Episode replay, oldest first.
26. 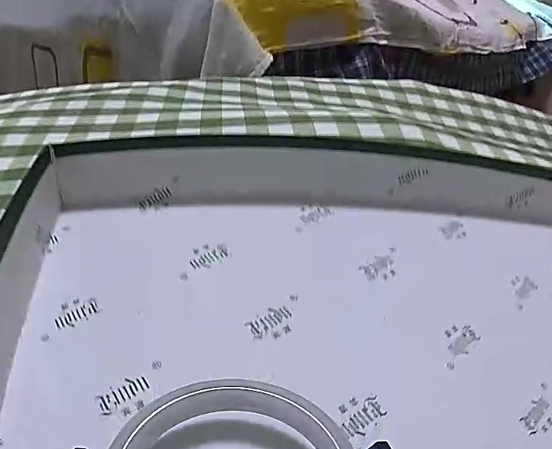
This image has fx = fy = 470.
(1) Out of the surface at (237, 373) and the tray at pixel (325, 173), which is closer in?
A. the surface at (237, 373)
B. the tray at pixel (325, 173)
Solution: A
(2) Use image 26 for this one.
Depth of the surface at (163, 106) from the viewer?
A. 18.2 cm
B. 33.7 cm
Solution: B
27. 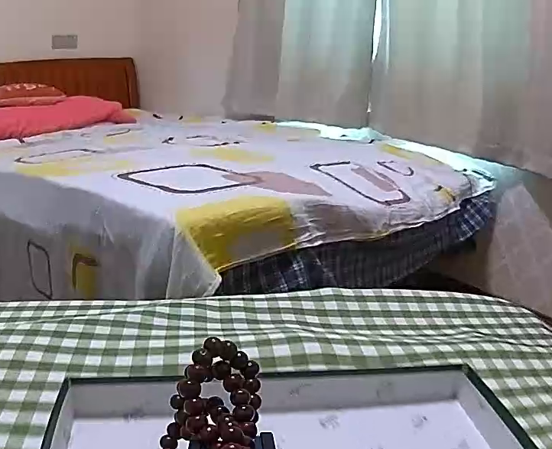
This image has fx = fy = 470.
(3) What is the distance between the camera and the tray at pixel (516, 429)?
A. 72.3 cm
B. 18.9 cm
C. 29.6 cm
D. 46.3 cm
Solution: C
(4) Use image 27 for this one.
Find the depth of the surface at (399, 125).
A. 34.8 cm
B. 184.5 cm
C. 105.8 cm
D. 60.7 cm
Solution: B
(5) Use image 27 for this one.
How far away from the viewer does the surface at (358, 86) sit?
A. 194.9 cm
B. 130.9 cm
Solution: A
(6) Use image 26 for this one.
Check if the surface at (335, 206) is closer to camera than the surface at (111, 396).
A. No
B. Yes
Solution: A
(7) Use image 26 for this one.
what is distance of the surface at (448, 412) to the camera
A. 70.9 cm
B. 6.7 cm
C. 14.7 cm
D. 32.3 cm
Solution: C
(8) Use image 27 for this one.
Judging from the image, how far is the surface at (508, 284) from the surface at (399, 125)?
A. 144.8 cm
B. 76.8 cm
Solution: B
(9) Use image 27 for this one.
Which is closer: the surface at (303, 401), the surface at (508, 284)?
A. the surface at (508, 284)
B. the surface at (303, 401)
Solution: B
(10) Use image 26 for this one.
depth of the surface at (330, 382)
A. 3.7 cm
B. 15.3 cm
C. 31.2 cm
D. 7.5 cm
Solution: B
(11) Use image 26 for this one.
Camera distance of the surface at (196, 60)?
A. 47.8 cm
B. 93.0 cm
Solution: A
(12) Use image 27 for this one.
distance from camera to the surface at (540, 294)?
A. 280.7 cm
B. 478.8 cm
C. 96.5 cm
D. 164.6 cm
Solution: D
